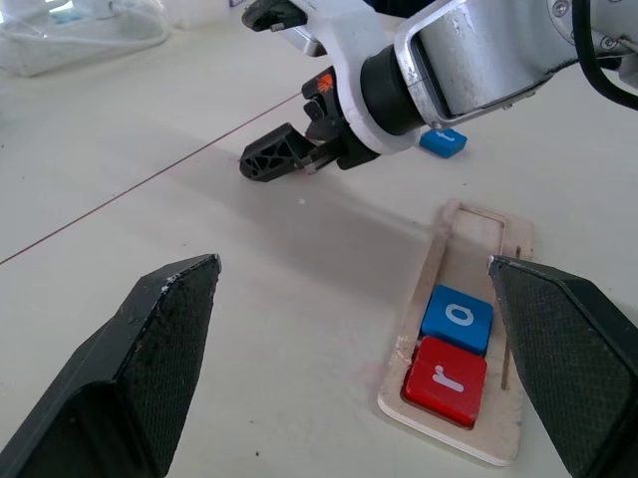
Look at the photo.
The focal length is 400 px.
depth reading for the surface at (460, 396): 17 centimeters
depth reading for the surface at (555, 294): 7 centimeters
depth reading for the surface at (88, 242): 21 centimeters
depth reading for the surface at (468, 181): 30 centimeters
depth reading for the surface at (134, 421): 6 centimeters
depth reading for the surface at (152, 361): 6 centimeters
